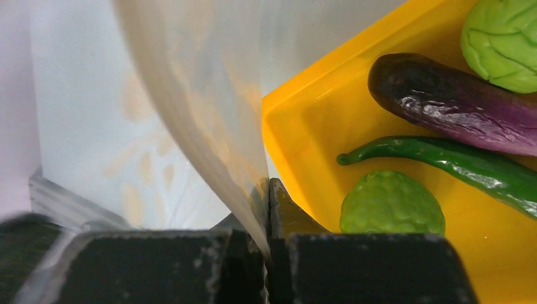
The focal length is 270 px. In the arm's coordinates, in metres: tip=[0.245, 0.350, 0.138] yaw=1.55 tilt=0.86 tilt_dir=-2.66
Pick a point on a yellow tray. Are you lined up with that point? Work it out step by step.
Yellow tray: pixel (323, 115)
Spot straight below the gripper: (332, 154)
Error right in the picture ≈ -0.009 m
Error up in the picture ≈ 0.035 m
Picture right, in the arm's axes = (cos(yaw), sin(yaw)) = (cos(1.55), sin(1.55)) = (0.021, 1.000)
Picture up, in the arm's axes = (-sin(yaw), cos(yaw)) = (-1.000, 0.021)
Move = error right × picture right + error up × picture up = -0.009 × (0.021, 1.000) + 0.035 × (-1.000, 0.021) = (-0.035, -0.008) m
Target = tip + move = (0.245, 0.350) + (-0.035, -0.008) = (0.210, 0.342) m
Distance to move = √((-0.035)² + (-0.008)²) = 0.036 m
Lined up (within 0.02 m)? 0.036 ≥ 0.02, so no
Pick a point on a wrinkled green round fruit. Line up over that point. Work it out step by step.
Wrinkled green round fruit: pixel (390, 205)
Spot straight below the gripper: (332, 154)
Error right in the picture ≈ 0.056 m
Error up in the picture ≈ -0.023 m
Picture right, in the arm's axes = (cos(yaw), sin(yaw)) = (cos(1.55), sin(1.55)) = (0.021, 1.000)
Picture up, in the arm's axes = (-sin(yaw), cos(yaw)) = (-1.000, 0.021)
Move = error right × picture right + error up × picture up = 0.056 × (0.021, 1.000) + (-0.023) × (-1.000, 0.021) = (0.024, 0.056) m
Target = tip + move = (0.245, 0.350) + (0.024, 0.056) = (0.269, 0.406) m
Distance to move = √(0.024² + 0.056²) = 0.061 m
Lined up to begin with (within 0.02 m)? 0.061 ≥ 0.02, so no
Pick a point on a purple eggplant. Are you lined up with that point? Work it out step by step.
Purple eggplant: pixel (437, 96)
Spot straight below the gripper: (332, 154)
Error right in the picture ≈ 0.078 m
Error up in the picture ≈ 0.049 m
Picture right, in the arm's axes = (cos(yaw), sin(yaw)) = (cos(1.55), sin(1.55)) = (0.021, 1.000)
Picture up, in the arm's axes = (-sin(yaw), cos(yaw)) = (-1.000, 0.021)
Move = error right × picture right + error up × picture up = 0.078 × (0.021, 1.000) + 0.049 × (-1.000, 0.021) = (-0.047, 0.079) m
Target = tip + move = (0.245, 0.350) + (-0.047, 0.079) = (0.198, 0.429) m
Distance to move = √((-0.047)² + 0.079²) = 0.092 m
Lined up (within 0.02 m)? 0.092 ≥ 0.02, so no
